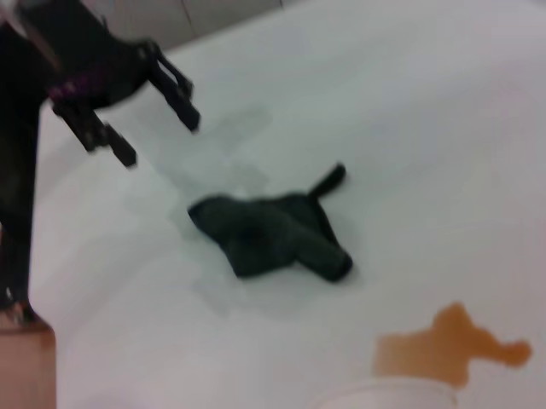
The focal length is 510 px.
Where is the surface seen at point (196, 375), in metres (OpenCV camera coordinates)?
(-0.055, 0.114, 0.347)

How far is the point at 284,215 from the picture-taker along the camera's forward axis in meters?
0.387

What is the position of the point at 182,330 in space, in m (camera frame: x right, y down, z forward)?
(-0.070, 0.091, 0.378)

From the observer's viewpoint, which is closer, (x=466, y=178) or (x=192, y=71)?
(x=466, y=178)

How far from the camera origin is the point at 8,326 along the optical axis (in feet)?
4.955

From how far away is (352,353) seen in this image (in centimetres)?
32.9

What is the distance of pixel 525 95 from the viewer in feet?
1.549

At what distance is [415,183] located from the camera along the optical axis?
16.74 inches

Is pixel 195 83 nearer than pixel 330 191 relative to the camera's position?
No

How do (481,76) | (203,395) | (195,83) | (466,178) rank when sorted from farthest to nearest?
(195,83)
(481,76)
(466,178)
(203,395)

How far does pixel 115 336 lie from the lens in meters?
0.389

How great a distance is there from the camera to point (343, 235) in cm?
40.4

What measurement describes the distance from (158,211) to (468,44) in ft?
1.217

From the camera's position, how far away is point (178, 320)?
385mm

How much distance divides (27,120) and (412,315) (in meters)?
1.325

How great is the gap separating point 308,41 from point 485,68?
0.230 metres

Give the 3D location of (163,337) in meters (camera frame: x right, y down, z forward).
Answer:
(-0.084, 0.096, 0.377)

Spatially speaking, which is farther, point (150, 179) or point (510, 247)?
point (150, 179)

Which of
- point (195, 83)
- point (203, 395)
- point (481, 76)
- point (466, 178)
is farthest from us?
point (195, 83)

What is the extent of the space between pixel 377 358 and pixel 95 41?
291 millimetres

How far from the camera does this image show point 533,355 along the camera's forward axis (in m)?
0.298

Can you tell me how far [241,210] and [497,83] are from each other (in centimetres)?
28.2

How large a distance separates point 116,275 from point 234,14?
167.1cm
